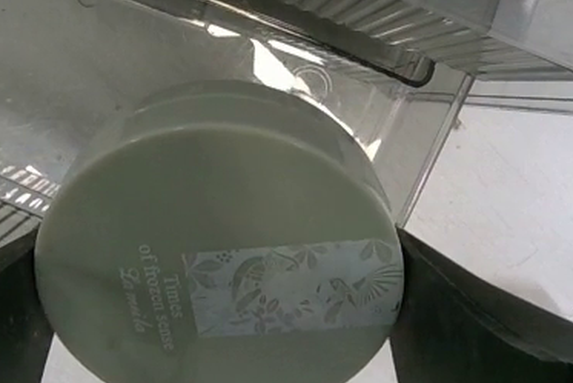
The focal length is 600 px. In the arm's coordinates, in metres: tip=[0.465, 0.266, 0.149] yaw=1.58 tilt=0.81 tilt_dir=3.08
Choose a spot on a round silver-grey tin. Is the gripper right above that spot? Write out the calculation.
Round silver-grey tin: at (225, 243)
Spot straight below the gripper: (222, 242)
Error right in the image ≈ -0.001 m
Error up in the image ≈ 0.006 m
Image right, in the arm's axes = (cos(yaw), sin(yaw)) = (cos(1.58), sin(1.58)) = (-0.009, 1.000)
Image up, in the arm's axes = (-sin(yaw), cos(yaw)) = (-1.000, -0.009)
Move = error right * image right + error up * image up = -0.001 * (-0.009, 1.000) + 0.006 * (-1.000, -0.009) = (-0.006, -0.001) m
Target = tip + move = (0.465, 0.266) + (-0.006, -0.001) = (0.459, 0.265) m
Distance to move = sqrt((-0.006)^2 + (-0.001)^2) = 0.006 m
Lined up (within 0.02 m)? 0.006 < 0.02, so yes
